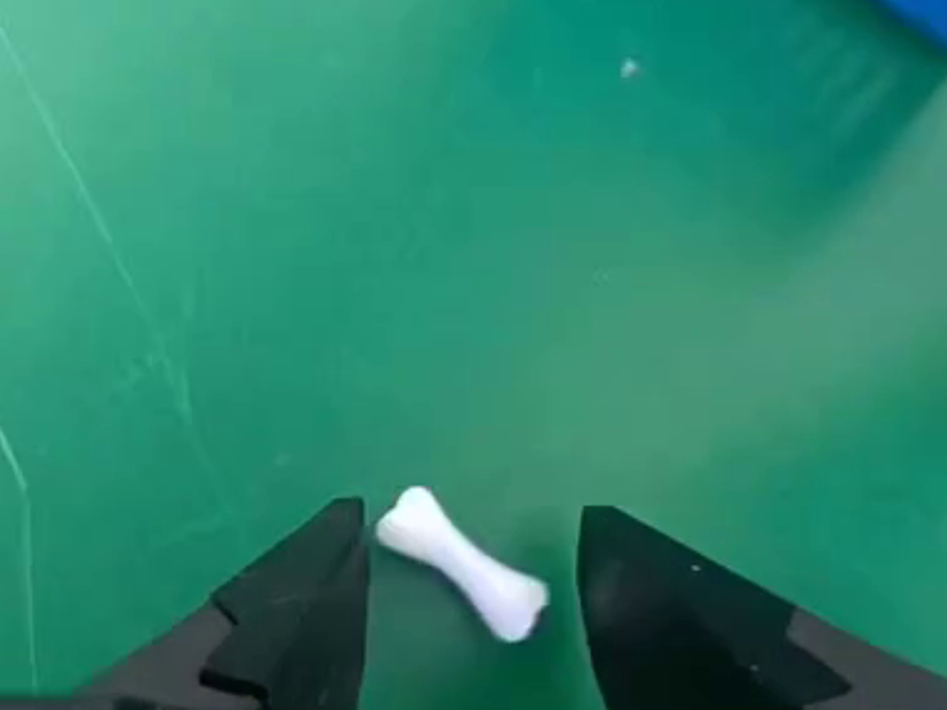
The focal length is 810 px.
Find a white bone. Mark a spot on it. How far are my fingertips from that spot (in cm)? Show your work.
Where the fingertips would meet: at (481, 534), depth: about 10.9 cm
White bone: at (417, 531), depth: about 11.9 cm
Forward = object depth - fingertip depth = 11.9 - 10.9 = 1.0 cm
Right of the fingertips: about -0.8 cm
Down from the fingertips: about 0.1 cm
Straight-line distance = sqrt(forward^2 + right^2 + down^2) = sqrt(1.0^2 + (-0.8)^2 + 0.1^2) = 1.3 cm
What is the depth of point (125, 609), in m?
0.11
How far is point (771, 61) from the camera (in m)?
0.17
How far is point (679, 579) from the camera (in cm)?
8.1
